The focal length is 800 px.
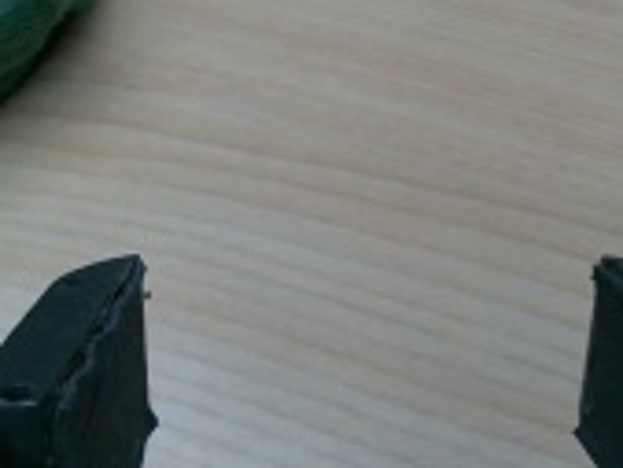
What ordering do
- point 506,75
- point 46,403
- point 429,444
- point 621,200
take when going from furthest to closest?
point 506,75
point 621,200
point 429,444
point 46,403

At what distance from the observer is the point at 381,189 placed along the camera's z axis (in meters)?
0.18

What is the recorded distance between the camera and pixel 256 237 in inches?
6.89

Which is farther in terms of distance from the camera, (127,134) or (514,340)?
(127,134)

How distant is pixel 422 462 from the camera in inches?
5.60

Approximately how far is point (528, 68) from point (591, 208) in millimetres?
46

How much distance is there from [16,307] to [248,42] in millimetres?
94

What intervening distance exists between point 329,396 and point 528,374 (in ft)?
0.12

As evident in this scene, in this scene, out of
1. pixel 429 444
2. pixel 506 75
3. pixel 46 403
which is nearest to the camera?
pixel 46 403

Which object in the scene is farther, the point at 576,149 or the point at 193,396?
the point at 576,149

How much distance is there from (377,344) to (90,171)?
81mm

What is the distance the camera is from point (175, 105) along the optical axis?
0.660 feet

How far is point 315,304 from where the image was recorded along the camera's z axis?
164 mm

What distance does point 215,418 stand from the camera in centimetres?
14.9

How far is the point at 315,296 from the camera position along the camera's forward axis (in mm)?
165

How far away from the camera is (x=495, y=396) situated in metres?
0.15

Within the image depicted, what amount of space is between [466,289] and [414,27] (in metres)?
0.08

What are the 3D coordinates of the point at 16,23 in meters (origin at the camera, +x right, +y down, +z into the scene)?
(-0.067, -0.048, 0.183)

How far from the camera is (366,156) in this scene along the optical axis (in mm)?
188

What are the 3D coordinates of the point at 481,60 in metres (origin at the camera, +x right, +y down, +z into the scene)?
(0.043, -0.044, 0.207)

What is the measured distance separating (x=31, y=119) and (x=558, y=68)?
0.13 meters

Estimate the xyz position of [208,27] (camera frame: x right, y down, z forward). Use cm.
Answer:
(-2.8, -5.6, 22.0)

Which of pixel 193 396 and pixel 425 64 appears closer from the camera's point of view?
pixel 193 396
